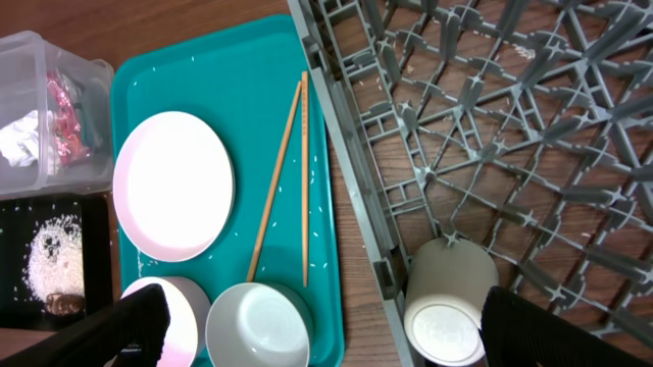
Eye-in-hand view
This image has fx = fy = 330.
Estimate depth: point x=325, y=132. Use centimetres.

36.6cm.

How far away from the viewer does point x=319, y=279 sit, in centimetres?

36.6cm.

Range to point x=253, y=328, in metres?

0.388m.

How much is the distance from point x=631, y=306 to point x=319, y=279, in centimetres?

27.7cm.

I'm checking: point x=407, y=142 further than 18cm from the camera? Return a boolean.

True

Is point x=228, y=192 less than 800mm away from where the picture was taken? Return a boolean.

True

